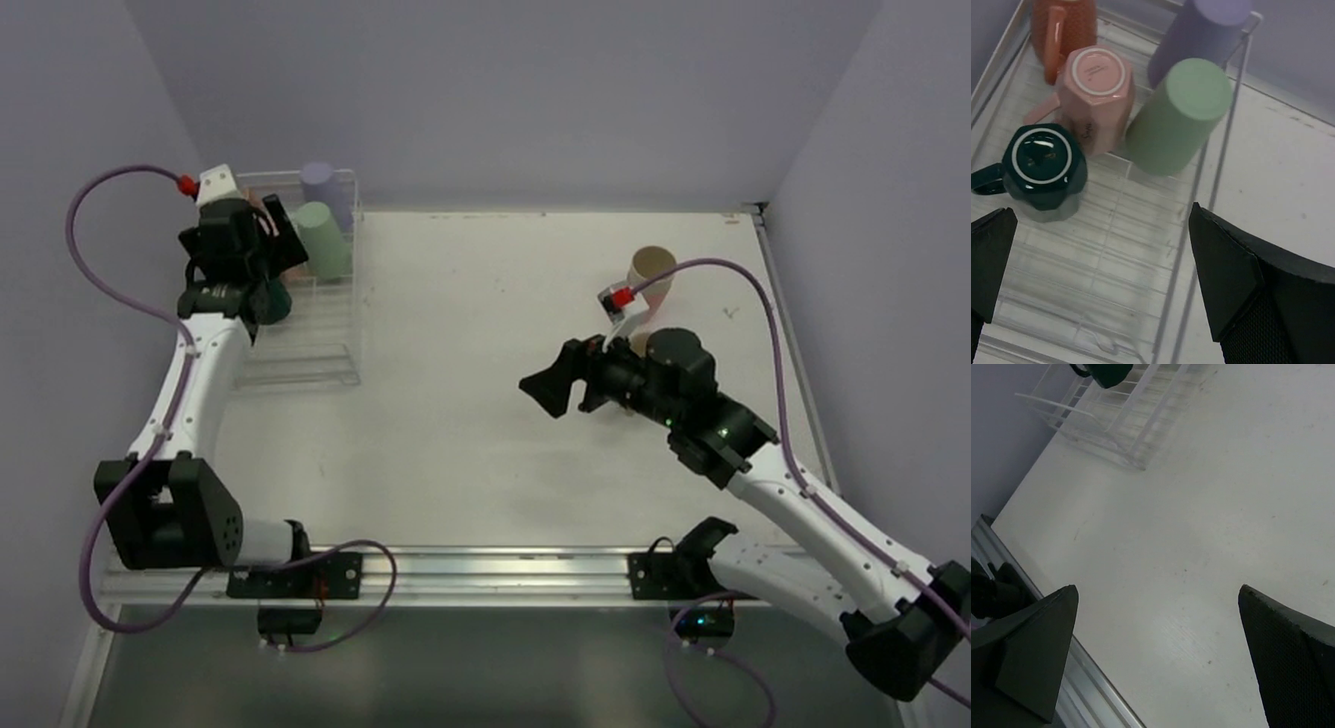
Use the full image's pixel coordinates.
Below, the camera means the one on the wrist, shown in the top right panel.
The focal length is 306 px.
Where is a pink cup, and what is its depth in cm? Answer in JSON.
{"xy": [1096, 87], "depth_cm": 26.4}
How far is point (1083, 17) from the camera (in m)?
0.315
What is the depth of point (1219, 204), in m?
0.418
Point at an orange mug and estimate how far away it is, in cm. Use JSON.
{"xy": [1064, 25], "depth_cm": 31.3}
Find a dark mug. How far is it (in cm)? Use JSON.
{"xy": [1044, 170], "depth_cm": 24.0}
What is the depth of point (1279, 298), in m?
0.067
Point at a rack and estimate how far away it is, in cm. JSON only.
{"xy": [1096, 249], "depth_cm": 38.2}
